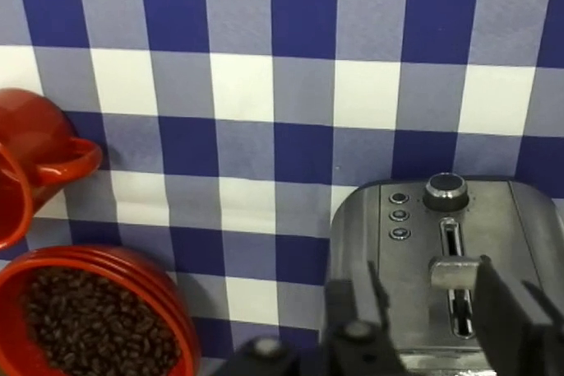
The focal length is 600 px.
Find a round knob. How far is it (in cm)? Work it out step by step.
Location: (444, 188)
Endpoints: (425, 192), (467, 192)
Apparent size = 467 - 425 = 42 px
True size ≈ 2.4 cm
Depth = focal length × true size / apparent size = 600 × 2.4 / 42 = 34.3 cm
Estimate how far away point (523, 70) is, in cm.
36.8
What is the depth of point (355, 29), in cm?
36.9
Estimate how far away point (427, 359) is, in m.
0.275
